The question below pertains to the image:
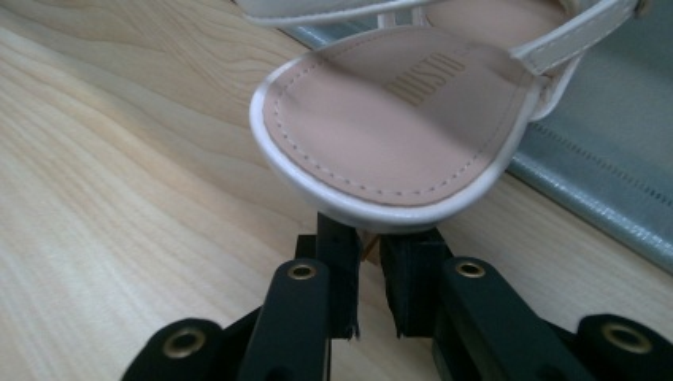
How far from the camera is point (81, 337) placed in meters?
0.128

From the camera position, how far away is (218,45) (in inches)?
7.13

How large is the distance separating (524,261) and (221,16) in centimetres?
19.2

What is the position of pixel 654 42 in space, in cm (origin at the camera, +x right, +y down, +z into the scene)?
(15.8, -7.3, 17.0)

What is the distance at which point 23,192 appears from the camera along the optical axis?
152mm

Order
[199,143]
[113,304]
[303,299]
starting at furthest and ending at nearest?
[199,143]
[113,304]
[303,299]

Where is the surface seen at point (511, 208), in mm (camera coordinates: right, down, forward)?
(72, 8, 141)

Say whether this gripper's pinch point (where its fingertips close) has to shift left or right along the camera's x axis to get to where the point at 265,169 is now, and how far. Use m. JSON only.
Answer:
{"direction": "left", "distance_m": 0.040}

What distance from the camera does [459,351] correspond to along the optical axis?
0.220 feet

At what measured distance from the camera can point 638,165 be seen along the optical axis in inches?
5.70

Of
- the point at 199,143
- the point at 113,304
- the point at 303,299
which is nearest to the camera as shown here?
the point at 303,299

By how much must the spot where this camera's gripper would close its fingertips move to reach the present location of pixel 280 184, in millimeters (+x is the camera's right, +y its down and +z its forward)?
(-33, -9, 37)

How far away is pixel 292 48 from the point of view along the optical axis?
17.9 centimetres

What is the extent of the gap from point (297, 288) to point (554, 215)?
12.2 cm

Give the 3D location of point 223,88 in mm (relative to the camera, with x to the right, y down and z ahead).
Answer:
(-56, -50, 170)

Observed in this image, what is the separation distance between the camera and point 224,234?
0.464 ft

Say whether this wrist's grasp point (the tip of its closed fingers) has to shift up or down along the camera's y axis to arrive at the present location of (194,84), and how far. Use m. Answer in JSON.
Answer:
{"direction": "up", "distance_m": 0.059}

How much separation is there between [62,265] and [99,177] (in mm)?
40

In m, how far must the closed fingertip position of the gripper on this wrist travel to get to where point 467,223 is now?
0.053

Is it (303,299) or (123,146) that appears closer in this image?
(303,299)

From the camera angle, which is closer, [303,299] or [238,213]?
[303,299]

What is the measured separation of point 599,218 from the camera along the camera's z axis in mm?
134

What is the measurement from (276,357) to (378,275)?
0.076 metres

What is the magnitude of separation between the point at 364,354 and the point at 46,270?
13.0 centimetres

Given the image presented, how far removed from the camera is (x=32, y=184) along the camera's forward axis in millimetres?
153

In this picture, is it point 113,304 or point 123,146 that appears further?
point 123,146

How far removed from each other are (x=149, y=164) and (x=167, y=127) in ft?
0.065
